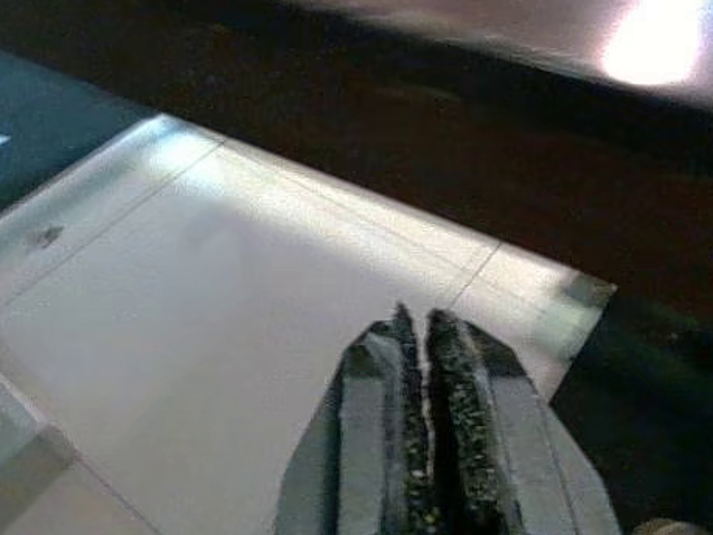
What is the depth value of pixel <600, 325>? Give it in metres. Measured from the camera, pixel <600, 325> is 0.934 m away.
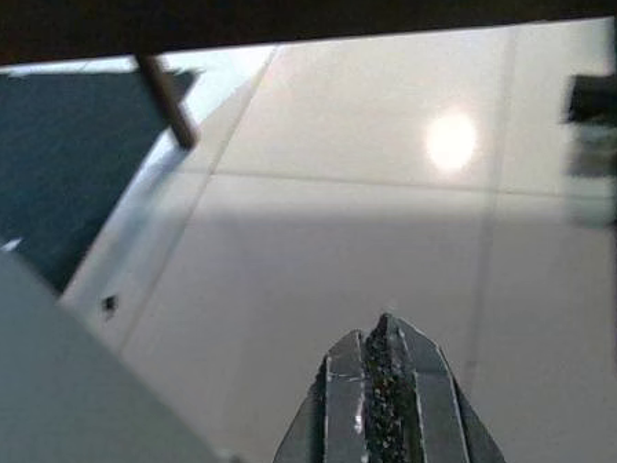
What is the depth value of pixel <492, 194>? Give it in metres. Measured from the camera, pixel <492, 194> is 0.978 m away.
